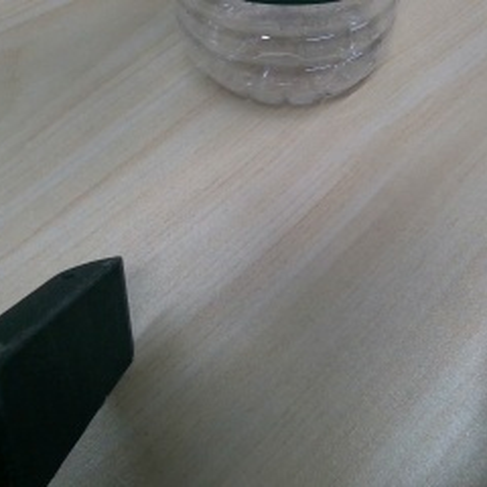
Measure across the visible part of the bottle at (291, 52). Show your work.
Physical size ≈ 5.7 cm
Opposite edges: (191, 52), (380, 52)
Size in the image = 380 − 191 = 189 px
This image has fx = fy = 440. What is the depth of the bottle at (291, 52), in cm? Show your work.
Distance from the camera = focal length × physical size ÷ size in the image = 440 × 5.7 ÷ 189 = 13.3 cm
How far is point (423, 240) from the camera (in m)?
0.111
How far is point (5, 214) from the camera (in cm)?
11.5
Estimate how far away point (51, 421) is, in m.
0.061
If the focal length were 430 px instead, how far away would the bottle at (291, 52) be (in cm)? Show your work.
Distance from the camera = focal length × physical size ÷ size in the image = 430 × 5.7 ÷ 189 = 13.0 cm
